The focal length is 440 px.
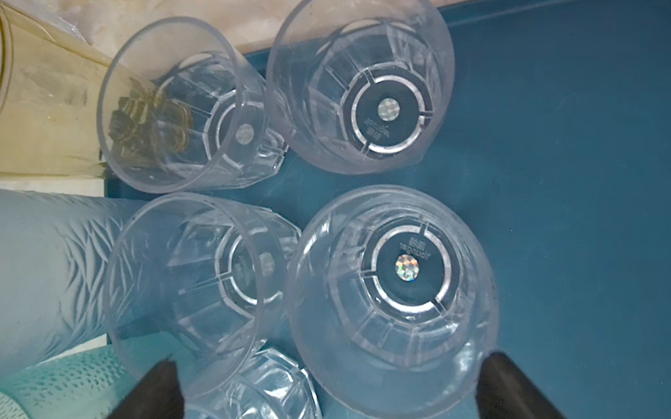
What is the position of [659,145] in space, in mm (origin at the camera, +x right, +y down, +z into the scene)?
(169, -33, 228)

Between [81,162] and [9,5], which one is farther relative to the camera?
[81,162]

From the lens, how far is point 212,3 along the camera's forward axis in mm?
306

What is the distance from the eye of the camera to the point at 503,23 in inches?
9.73

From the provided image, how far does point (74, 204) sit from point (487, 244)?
22.1 centimetres

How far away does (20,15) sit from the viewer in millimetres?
186

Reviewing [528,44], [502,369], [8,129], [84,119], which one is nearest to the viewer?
[502,369]

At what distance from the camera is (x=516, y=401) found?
8.5 centimetres

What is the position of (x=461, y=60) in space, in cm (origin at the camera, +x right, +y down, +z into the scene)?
(7.6, -8.5, 25.4)

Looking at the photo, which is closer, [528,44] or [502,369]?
[502,369]

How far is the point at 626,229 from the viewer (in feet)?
0.769

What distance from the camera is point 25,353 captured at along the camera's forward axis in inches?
7.61

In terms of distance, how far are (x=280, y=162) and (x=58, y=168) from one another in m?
0.123

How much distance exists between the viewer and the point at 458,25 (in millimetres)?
254

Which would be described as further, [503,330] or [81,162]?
[503,330]

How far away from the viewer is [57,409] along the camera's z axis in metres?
0.209

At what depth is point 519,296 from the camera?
9.83 inches

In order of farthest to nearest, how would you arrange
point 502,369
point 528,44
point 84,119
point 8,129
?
point 528,44 > point 84,119 > point 8,129 > point 502,369

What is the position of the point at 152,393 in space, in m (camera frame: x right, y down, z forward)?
(-0.034, 0.031, 0.089)

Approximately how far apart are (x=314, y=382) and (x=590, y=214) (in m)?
0.182

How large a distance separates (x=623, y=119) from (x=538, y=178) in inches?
2.06

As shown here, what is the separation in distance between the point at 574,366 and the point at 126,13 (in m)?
0.374

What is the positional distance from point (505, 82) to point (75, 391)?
26.8 centimetres
